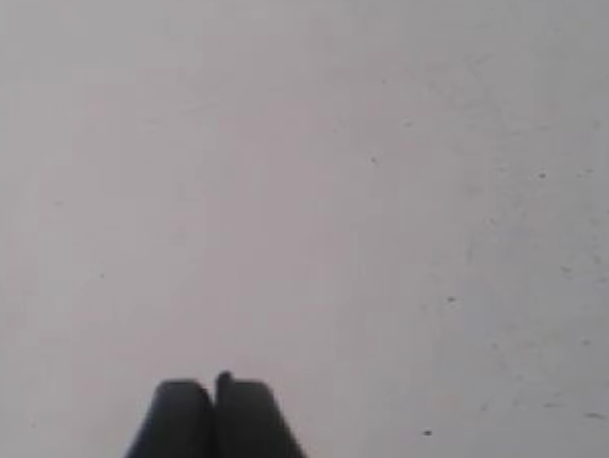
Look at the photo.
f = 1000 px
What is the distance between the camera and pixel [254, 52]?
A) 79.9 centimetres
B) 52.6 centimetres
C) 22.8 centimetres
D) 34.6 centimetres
D) 34.6 centimetres
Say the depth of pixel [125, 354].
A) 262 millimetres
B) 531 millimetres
A) 262 millimetres
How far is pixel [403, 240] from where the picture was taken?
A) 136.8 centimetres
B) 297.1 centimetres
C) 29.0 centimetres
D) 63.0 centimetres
C) 29.0 centimetres
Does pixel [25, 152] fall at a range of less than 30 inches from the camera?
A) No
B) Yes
B) Yes
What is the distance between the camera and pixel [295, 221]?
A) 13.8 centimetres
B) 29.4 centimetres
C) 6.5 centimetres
B) 29.4 centimetres
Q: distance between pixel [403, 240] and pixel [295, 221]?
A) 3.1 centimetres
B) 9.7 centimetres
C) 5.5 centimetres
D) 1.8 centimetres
A) 3.1 centimetres
